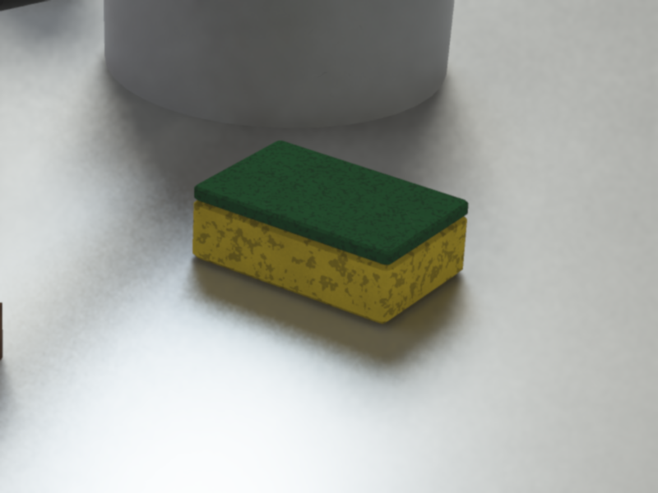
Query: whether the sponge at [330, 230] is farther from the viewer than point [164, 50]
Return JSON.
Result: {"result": false}
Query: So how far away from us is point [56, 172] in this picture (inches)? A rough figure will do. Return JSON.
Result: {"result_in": 41}
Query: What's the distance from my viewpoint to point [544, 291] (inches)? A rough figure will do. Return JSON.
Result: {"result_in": 38}
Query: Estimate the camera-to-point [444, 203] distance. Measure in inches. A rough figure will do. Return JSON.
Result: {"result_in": 37}
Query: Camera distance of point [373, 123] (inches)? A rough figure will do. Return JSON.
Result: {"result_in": 43}
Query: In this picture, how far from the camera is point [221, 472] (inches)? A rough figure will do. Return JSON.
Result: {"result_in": 32}
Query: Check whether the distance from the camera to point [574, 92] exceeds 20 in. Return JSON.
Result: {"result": true}
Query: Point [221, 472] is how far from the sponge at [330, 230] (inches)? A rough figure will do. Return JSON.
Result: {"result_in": 5}
